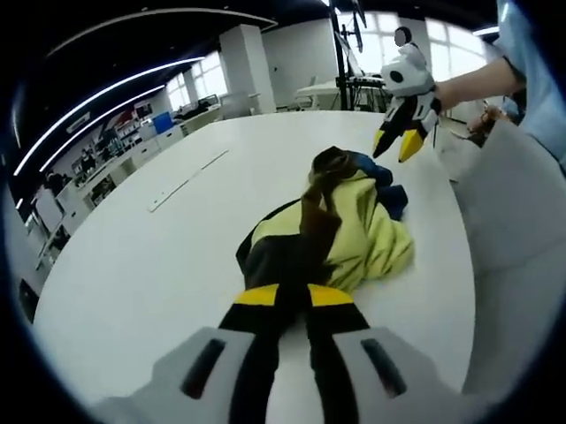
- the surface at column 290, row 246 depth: 14.6 cm
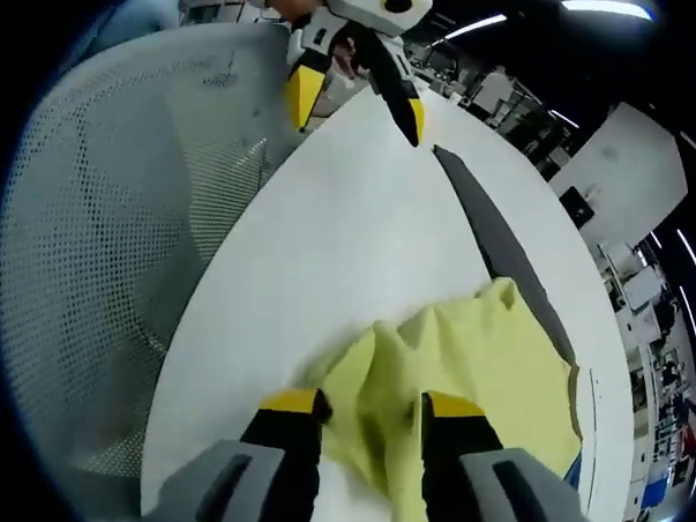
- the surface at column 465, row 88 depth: 378.0 cm
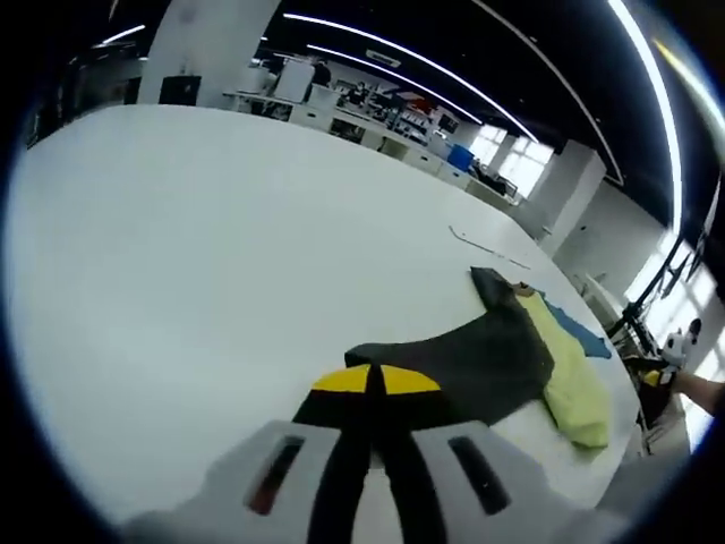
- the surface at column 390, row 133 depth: 232.9 cm
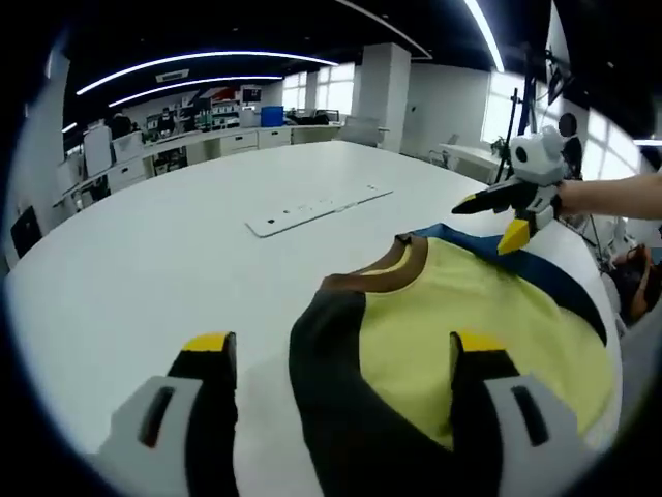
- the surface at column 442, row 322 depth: 15.8 cm
